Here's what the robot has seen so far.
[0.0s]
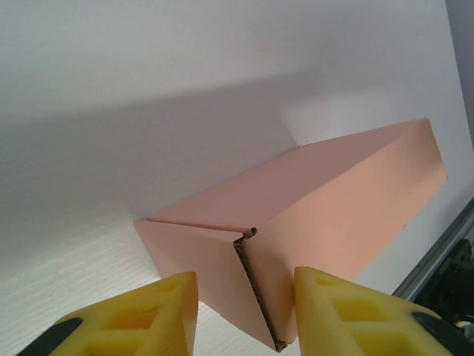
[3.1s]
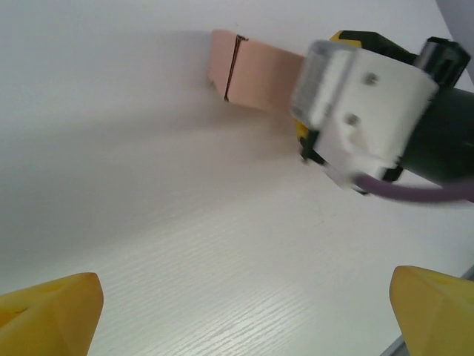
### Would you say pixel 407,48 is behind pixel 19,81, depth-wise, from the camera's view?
Yes.

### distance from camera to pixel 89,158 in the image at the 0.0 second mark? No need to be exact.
About 156 millimetres from the camera.

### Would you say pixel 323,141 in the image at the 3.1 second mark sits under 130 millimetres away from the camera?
No.

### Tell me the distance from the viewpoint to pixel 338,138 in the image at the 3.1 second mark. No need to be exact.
164 millimetres, roughly.

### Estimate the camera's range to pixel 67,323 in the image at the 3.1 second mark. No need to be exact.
Around 78 millimetres.

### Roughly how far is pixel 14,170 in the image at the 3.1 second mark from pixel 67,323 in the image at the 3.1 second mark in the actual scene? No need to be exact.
approx 162 millimetres

